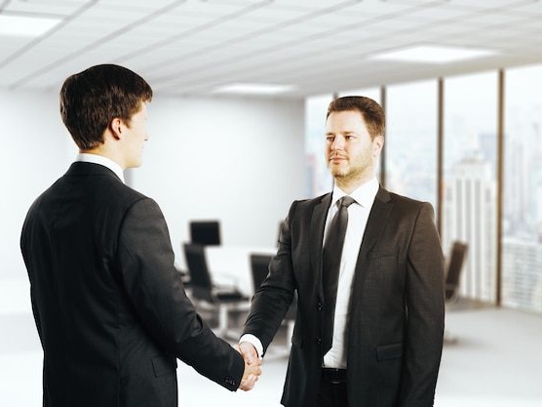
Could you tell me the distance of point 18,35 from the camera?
6.55 m

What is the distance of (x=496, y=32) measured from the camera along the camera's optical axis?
21.1 feet

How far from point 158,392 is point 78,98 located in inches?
29.3

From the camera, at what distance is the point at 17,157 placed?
11.2m

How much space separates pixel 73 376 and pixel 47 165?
10024mm

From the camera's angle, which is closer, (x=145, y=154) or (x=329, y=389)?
(x=329, y=389)

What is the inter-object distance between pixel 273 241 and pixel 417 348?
36.7 ft

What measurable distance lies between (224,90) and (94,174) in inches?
384

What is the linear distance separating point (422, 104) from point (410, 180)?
108 cm

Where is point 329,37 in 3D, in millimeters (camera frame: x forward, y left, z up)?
(6701, -522, 1490)

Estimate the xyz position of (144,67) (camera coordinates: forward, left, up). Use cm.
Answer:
(879, 149, 160)

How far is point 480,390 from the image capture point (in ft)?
17.8

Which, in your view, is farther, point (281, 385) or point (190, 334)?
point (281, 385)

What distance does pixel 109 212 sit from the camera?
5.80ft

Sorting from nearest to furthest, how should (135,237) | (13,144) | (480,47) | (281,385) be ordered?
(135,237) → (281,385) → (480,47) → (13,144)

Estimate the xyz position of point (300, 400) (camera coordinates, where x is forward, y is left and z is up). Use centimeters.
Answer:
(224, -9, -59)

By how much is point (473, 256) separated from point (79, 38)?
5.54m

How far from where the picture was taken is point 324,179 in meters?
13.1

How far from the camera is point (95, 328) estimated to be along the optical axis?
5.85 feet

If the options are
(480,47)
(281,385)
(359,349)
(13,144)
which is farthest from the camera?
(13,144)

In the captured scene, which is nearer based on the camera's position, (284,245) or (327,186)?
(284,245)

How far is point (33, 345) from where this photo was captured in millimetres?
6947

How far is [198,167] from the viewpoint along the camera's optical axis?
40.6 feet
